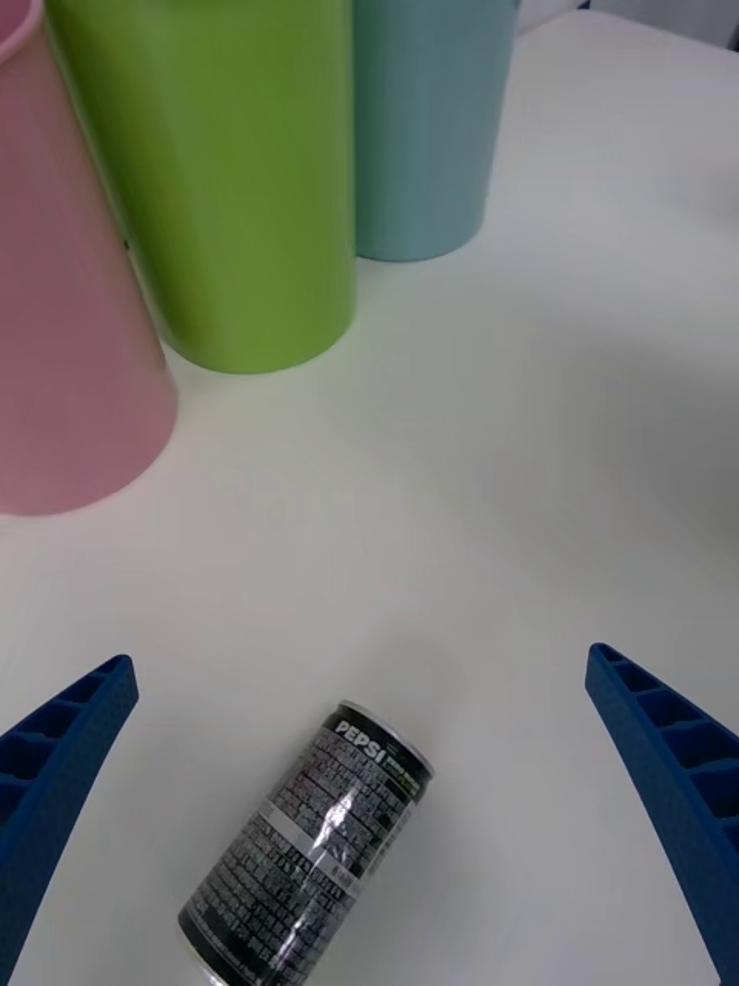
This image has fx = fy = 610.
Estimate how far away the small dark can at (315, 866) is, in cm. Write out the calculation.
Physical span ~ 5.1 cm
Endpoints: (250, 818), (358, 898)
Apparent span = sqrt((358 - 250)**2 + (898 - 818)**2) = 134 px
Distance from the camera = focal length * physical span / apparent span = 610 * 5.1 / 134 = 23.2 cm
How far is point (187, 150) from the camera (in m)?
0.296
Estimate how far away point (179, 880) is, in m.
0.259
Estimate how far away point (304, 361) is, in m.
0.432
